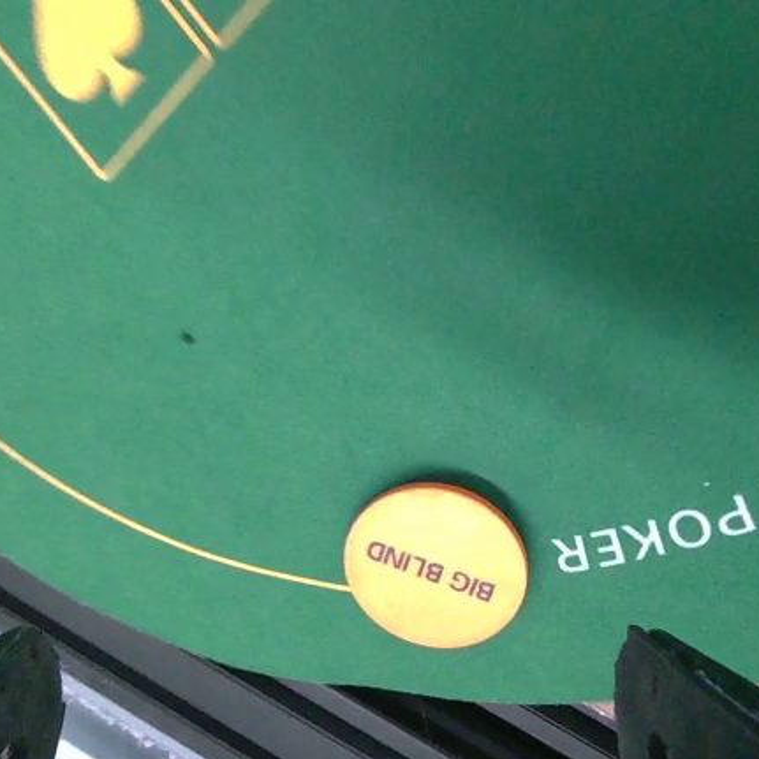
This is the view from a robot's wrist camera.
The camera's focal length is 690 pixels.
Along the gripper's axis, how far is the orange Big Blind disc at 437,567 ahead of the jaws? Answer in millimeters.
77 mm
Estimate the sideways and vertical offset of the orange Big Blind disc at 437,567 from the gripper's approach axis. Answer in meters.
Right by 0.026 m, then down by 0.040 m
